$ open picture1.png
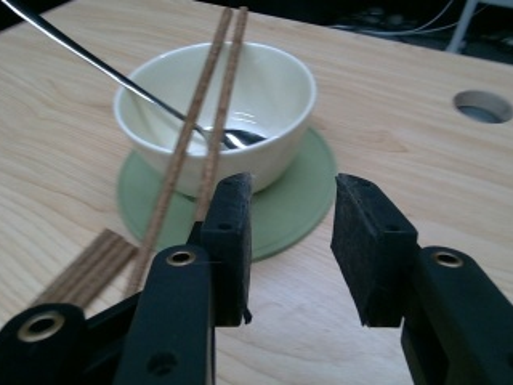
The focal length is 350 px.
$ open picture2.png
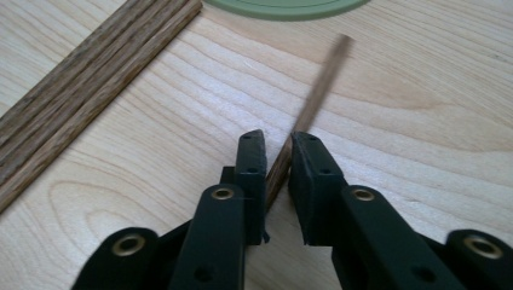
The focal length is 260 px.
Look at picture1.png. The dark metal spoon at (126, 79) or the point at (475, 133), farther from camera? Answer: point at (475, 133)
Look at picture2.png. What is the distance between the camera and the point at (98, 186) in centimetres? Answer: 11.0
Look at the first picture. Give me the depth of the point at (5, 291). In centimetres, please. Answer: 20.9
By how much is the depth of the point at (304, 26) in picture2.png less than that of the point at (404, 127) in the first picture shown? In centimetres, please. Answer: 14.3
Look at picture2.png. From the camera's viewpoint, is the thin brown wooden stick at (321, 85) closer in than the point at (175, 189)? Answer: Nope
